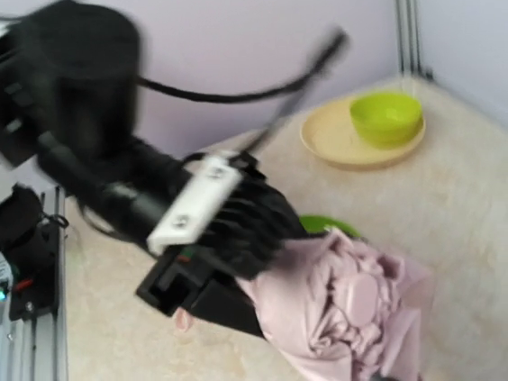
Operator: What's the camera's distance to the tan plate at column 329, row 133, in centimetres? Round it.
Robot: 76 centimetres, roughly.
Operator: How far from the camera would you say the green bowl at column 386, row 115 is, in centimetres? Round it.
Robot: 73 centimetres from the camera.
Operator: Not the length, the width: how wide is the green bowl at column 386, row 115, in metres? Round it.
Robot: Just about 0.11 metres.
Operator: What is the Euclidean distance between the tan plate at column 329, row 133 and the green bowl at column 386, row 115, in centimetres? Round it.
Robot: Close to 10 centimetres.
